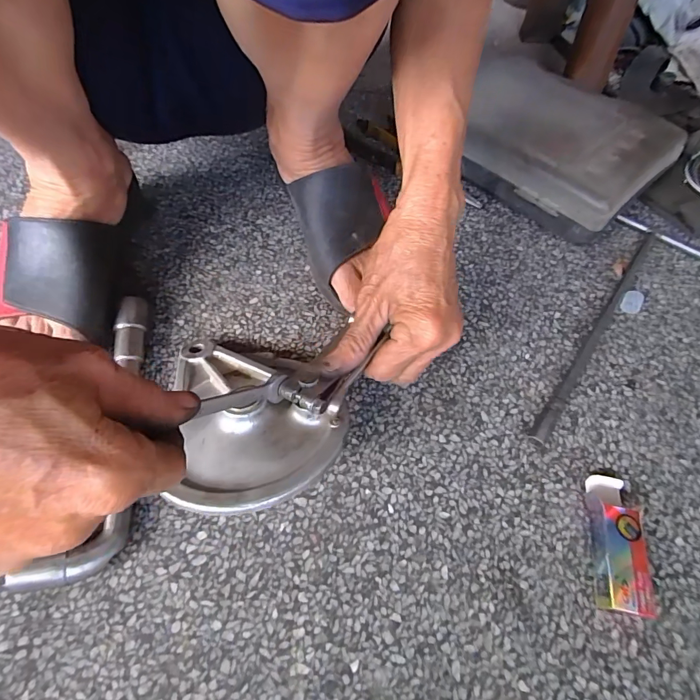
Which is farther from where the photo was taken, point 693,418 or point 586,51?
point 586,51

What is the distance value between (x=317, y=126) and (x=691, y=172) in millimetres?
448

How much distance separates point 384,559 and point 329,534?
41 millimetres

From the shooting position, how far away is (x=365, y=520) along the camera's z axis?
28.7 centimetres

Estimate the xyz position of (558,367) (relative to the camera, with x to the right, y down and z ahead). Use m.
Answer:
(0.181, 0.015, 0.351)

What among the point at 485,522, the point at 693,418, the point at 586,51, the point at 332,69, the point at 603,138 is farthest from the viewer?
the point at 586,51

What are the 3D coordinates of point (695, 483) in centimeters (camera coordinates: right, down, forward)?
(26.6, 10.2, 31.1)

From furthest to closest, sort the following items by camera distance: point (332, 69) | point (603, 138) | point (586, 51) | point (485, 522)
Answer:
point (586, 51) > point (603, 138) > point (485, 522) > point (332, 69)

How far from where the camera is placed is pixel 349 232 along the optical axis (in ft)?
1.149

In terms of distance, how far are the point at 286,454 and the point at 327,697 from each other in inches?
5.60

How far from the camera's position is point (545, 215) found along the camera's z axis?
0.403 m

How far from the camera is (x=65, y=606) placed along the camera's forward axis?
258 millimetres

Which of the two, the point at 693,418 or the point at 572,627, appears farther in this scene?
the point at 693,418

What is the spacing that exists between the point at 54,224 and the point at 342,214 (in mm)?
221

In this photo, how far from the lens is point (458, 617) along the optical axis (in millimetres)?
263

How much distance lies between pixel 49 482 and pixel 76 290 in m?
0.235

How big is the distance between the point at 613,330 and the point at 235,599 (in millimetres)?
381

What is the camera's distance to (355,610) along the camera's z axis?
26.3 centimetres

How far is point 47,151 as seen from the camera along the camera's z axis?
0.278 meters

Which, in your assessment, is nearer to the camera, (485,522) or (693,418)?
(485,522)

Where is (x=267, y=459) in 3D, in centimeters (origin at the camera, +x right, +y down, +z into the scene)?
(-5.0, 6.6, 24.8)

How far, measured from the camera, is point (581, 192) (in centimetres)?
36.9

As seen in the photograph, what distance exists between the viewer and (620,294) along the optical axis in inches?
15.26
